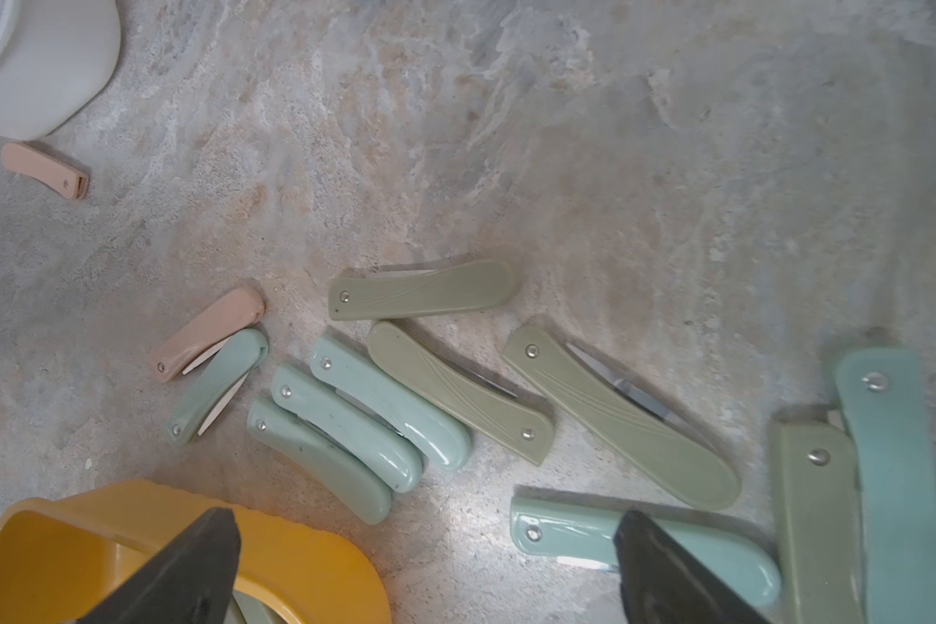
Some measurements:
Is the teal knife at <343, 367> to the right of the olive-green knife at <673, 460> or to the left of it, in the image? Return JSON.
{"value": "left"}

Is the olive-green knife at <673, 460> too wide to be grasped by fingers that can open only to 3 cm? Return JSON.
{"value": false}

